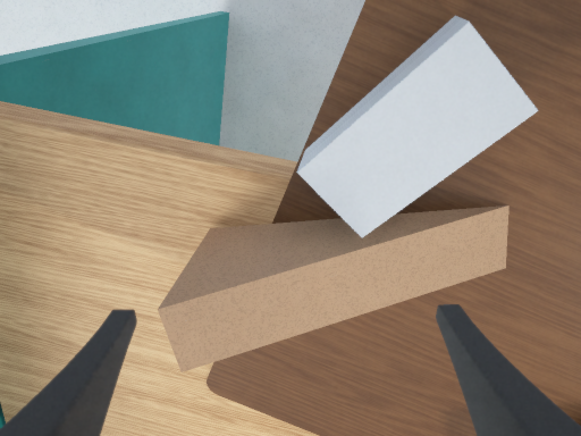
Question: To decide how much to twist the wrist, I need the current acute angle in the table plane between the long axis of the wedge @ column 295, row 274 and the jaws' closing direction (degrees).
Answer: 9

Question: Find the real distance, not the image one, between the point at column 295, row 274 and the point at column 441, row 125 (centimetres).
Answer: 11

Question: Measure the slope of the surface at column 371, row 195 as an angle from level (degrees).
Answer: 0

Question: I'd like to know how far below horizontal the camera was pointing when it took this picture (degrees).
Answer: 61

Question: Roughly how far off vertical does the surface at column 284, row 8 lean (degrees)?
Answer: 90

